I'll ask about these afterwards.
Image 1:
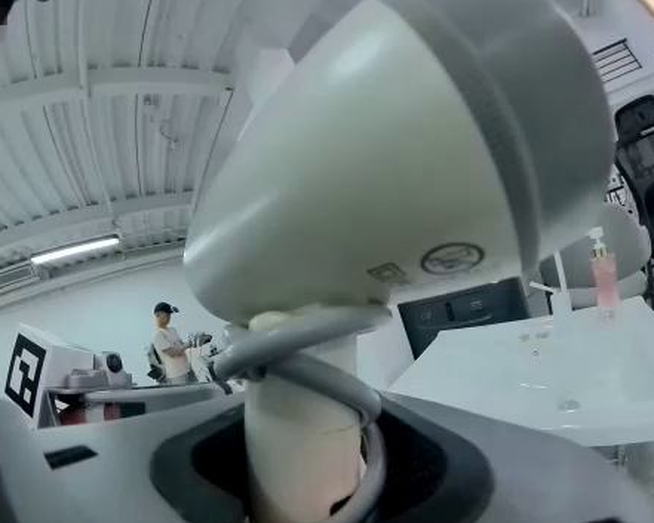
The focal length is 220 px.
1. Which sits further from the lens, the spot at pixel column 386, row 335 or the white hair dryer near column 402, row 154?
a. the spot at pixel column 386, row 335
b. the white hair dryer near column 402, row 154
a
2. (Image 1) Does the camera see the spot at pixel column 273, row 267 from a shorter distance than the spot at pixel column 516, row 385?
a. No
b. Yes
b
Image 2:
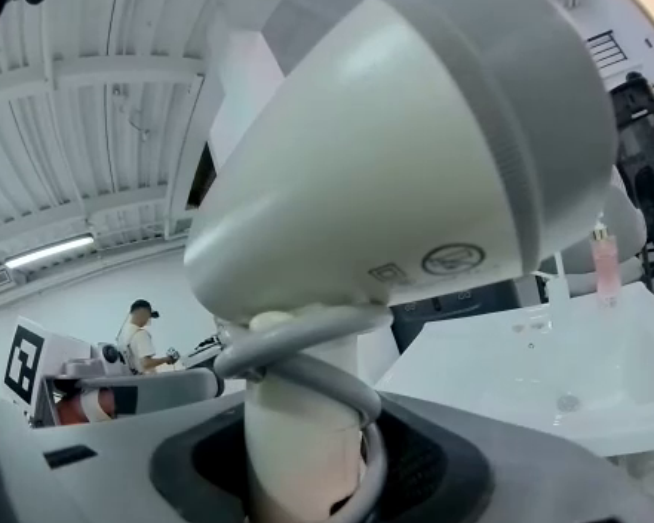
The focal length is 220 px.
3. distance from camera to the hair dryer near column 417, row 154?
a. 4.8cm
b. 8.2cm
a
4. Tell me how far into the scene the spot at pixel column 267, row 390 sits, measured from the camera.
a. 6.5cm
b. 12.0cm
a
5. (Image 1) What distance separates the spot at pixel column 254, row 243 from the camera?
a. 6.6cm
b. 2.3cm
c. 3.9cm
a
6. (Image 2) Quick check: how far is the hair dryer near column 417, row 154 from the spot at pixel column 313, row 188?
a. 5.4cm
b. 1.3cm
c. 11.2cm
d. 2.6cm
d
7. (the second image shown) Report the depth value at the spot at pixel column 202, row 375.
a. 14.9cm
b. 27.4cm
a
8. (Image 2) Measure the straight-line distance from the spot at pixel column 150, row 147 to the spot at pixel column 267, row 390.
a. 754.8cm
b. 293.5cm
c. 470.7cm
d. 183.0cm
b
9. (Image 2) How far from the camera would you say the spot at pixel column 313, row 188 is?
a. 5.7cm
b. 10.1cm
a
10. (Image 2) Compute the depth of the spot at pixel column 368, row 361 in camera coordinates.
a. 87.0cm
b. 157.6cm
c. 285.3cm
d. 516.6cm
a
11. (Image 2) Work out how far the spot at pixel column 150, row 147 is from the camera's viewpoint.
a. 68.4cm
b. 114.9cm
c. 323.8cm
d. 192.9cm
d
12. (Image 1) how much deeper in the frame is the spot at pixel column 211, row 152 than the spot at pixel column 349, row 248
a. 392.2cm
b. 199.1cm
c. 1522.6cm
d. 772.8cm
b
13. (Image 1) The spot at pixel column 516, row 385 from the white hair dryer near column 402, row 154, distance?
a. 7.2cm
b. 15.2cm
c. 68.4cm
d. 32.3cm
c
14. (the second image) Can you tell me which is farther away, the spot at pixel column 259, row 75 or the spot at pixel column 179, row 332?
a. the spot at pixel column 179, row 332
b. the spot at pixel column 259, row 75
a
